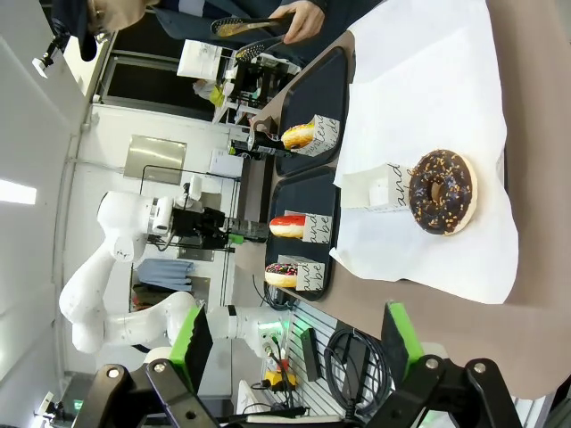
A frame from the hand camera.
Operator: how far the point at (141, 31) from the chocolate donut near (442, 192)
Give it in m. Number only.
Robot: 4.8
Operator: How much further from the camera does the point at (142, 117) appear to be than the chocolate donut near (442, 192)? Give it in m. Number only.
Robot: 3.5
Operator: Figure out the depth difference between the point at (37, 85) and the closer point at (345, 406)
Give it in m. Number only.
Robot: 1.7
